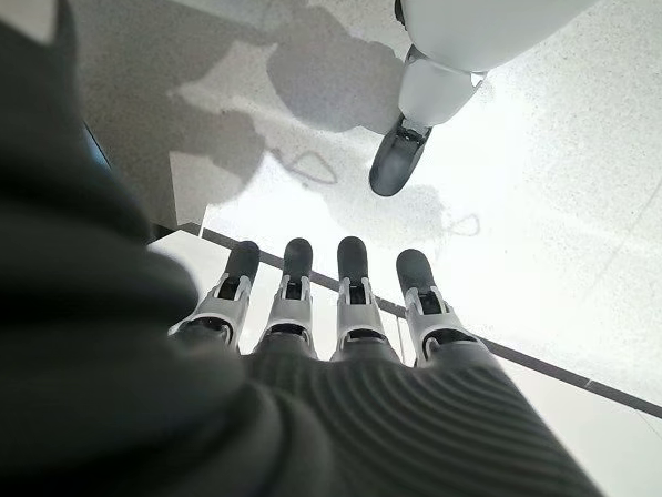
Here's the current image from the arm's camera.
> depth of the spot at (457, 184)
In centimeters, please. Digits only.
57.4
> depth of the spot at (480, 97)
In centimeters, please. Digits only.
53.5
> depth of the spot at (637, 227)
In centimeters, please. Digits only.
56.7
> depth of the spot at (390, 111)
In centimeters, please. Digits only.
54.7
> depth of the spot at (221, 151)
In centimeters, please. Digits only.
59.2
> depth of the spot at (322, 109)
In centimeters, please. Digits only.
55.5
